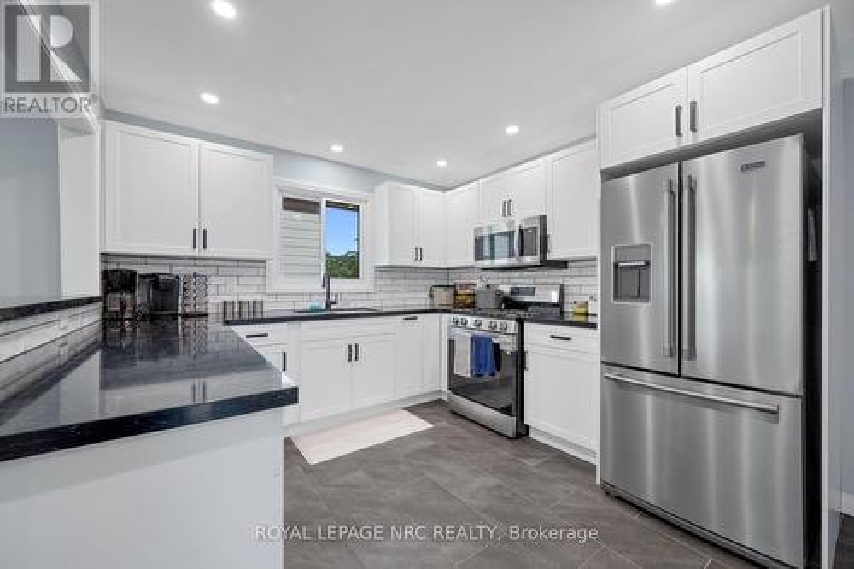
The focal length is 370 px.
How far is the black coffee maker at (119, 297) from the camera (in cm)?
257.0
